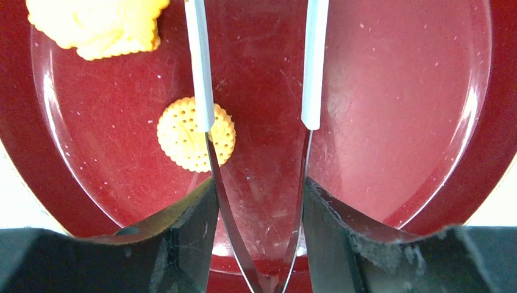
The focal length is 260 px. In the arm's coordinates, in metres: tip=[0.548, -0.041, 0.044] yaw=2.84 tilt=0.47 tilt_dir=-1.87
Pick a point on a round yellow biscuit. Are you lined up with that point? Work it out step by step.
Round yellow biscuit: at (181, 141)
Where the gripper would land: (260, 157)
Error right in the picture: about -0.048 m
Error up in the picture: about 0.016 m
Picture right, in the arm's axes = (cos(yaw), sin(yaw)) = (cos(2.84), sin(2.84)) = (-0.955, 0.297)
Picture up, in the arm's axes = (-sin(yaw), cos(yaw)) = (-0.297, -0.955)
Move = error right * picture right + error up * picture up = -0.048 * (-0.955, 0.297) + 0.016 * (-0.297, -0.955) = (0.041, -0.030) m
Goal = tip + move = (0.548, -0.041) + (0.041, -0.030) = (0.589, -0.071) m
Distance to move = sqrt(0.041^2 + (-0.030)^2) = 0.051 m
Lined up (within 0.02 m)? 0.051 >= 0.02, so no
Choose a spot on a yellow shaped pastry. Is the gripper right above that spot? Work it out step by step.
Yellow shaped pastry: at (108, 27)
Where the gripper would land: (260, 157)
Error right in the picture: about -0.073 m
Error up in the picture: about 0.080 m
Picture right, in the arm's axes = (cos(yaw), sin(yaw)) = (cos(2.84), sin(2.84)) = (-0.955, 0.297)
Picture up, in the arm's axes = (-sin(yaw), cos(yaw)) = (-0.297, -0.955)
Move = error right * picture right + error up * picture up = -0.073 * (-0.955, 0.297) + 0.080 * (-0.297, -0.955) = (0.046, -0.098) m
Goal = tip + move = (0.548, -0.041) + (0.046, -0.098) = (0.594, -0.139) m
Distance to move = sqrt(0.046^2 + (-0.098)^2) = 0.108 m
Lined up (within 0.02 m)? 0.108 >= 0.02, so no
